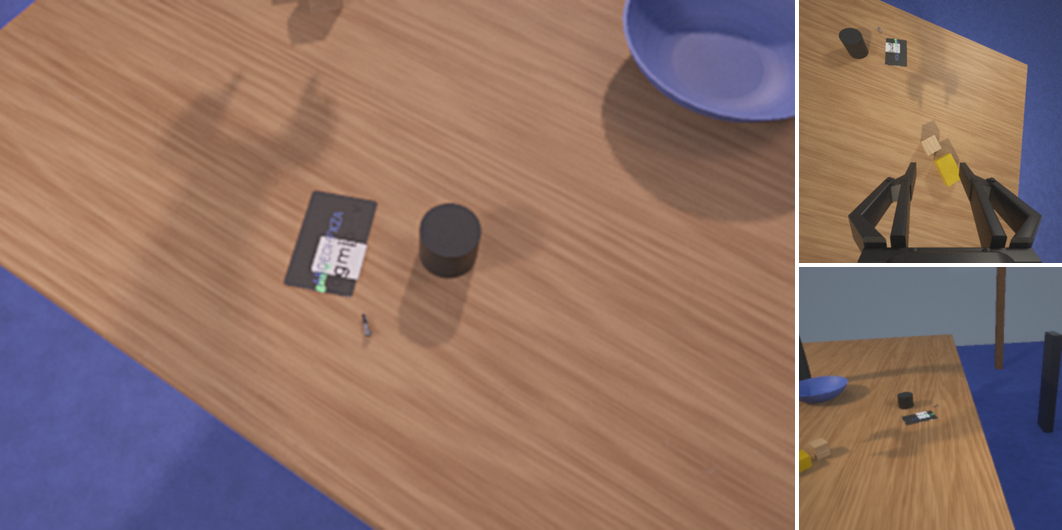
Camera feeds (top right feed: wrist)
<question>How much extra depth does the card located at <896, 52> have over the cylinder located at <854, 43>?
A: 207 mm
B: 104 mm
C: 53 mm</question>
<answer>C</answer>
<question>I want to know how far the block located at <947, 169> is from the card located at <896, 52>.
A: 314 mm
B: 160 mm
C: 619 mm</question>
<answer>A</answer>
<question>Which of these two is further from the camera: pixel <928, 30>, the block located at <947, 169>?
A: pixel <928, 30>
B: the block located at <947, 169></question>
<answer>A</answer>
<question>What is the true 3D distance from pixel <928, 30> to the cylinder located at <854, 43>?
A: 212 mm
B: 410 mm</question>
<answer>A</answer>
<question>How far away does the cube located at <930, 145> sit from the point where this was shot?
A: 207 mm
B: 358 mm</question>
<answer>A</answer>
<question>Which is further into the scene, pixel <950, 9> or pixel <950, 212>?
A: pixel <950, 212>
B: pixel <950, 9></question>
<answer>B</answer>
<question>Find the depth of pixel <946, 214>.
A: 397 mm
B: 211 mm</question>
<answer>B</answer>
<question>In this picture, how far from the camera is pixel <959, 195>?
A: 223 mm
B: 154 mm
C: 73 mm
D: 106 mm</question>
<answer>A</answer>
